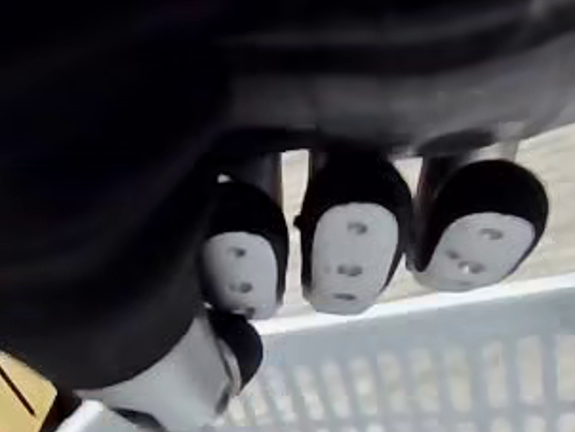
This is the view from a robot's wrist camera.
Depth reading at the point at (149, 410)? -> 0.088 m
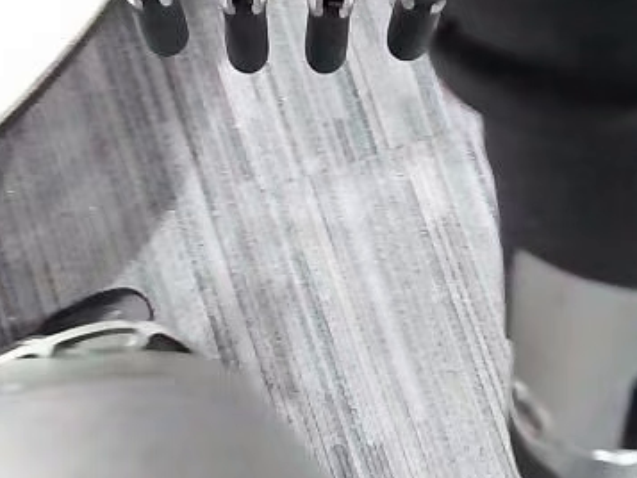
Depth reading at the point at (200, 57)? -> 0.651 m
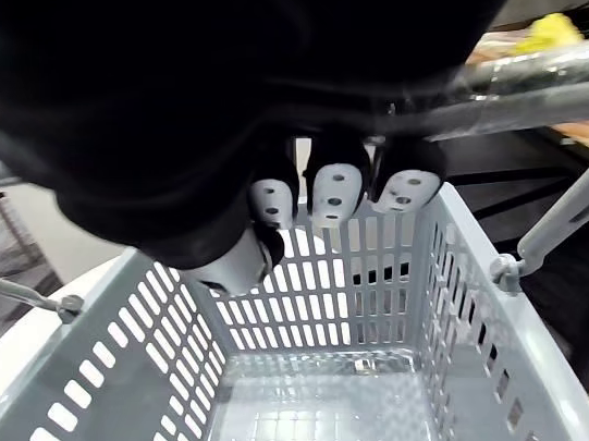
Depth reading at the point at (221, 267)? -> 0.084 m
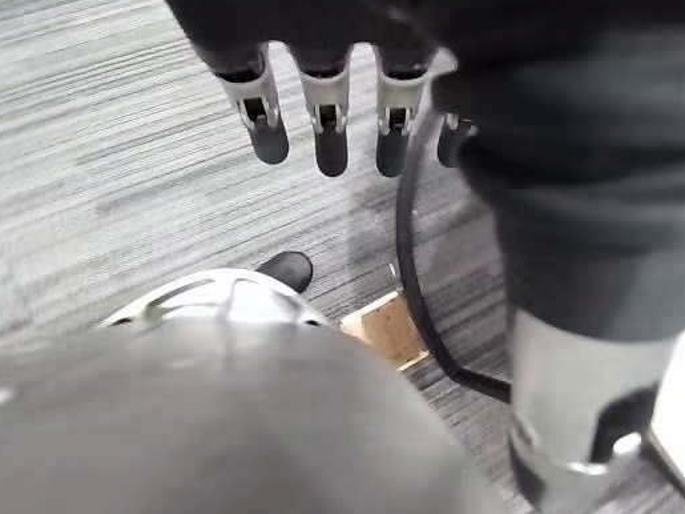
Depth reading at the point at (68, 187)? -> 0.574 m
